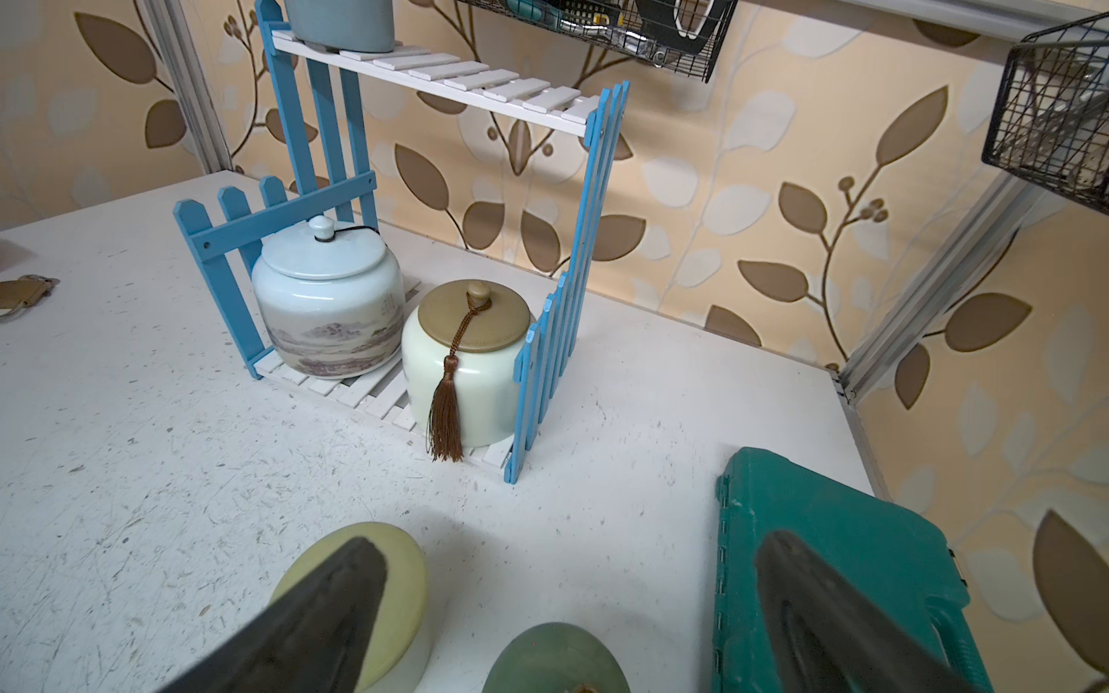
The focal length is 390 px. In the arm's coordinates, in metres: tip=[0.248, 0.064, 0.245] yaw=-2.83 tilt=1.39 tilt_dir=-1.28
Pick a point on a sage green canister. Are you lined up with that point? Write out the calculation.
Sage green canister: at (558, 660)
Going straight down, the gripper lands: below the image
Error right in the image ≈ 0.021 m
Error up in the image ≈ 0.023 m
Image right, in the arm's axes = (cos(yaw), sin(yaw)) = (cos(-2.83), sin(-2.83)) = (-0.952, -0.307)
Image up, in the arm's axes = (-sin(yaw), cos(yaw)) = (0.307, -0.952)
Move = error right × image right + error up × image up = 0.021 × (-0.952, -0.307) + 0.023 × (0.307, -0.952) = (-0.013, -0.028) m
Goal = tip + move = (0.248, 0.064) + (-0.013, -0.028) = (0.235, 0.036) m
Length of the move = √((-0.013)² + (-0.028)²) = 0.031 m
Lined up (within 0.02 m)? 0.031 ≥ 0.02, so no
